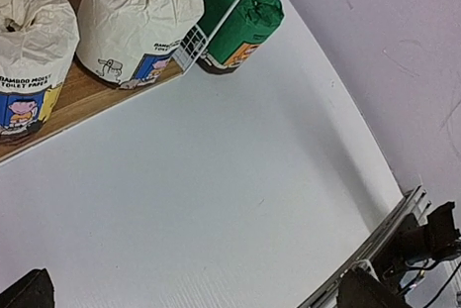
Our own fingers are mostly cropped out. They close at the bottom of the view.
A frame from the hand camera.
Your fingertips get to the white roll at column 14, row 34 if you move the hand 14.0 centimetres to the left, 5.0 centimetres up and 17.0 centimetres forward.
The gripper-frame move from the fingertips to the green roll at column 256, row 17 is 7.8 centimetres to the right, 2.7 centimetres up and 38.7 centimetres forward.
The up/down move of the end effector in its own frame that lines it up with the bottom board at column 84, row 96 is 4.4 centimetres down.
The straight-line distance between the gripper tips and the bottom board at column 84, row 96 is 30.9 centimetres.
